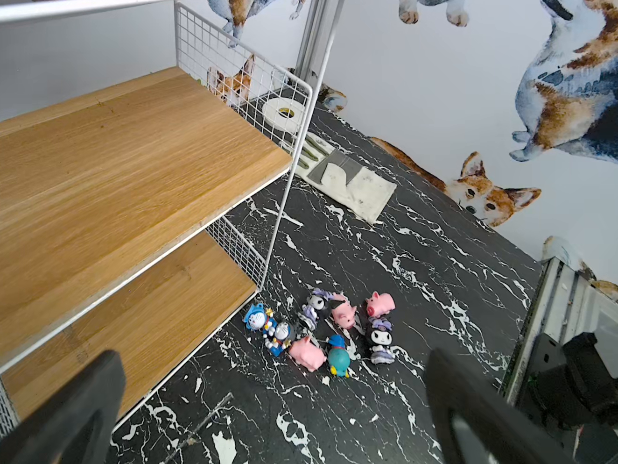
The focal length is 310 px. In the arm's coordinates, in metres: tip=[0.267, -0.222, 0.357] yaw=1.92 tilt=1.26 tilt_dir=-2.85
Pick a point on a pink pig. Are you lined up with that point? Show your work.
Pink pig: pixel (380, 303)
Where the gripper would land if lowered vertically: below the image
Gap right in the image ≈ 0.223 m
Gap up in the image ≈ 0.191 m
Image right, in the arm's axes = (cos(yaw), sin(yaw)) = (cos(1.92), sin(1.92)) = (-0.342, 0.940)
Image up, in the arm's axes = (-sin(yaw), cos(yaw)) = (-0.940, -0.342)
Move = gap right × image right + gap up × image up = 0.223 × (-0.342, 0.940) + 0.191 × (-0.940, -0.342) = (-0.256, 0.144) m
New position = tip + move = (0.267, -0.222) + (-0.256, 0.144) = (0.011, -0.078) m
Distance to move = √((-0.256)² + 0.144²) = 0.294 m
Lined up (within 0.02 m)? 0.294 ≥ 0.02, so no
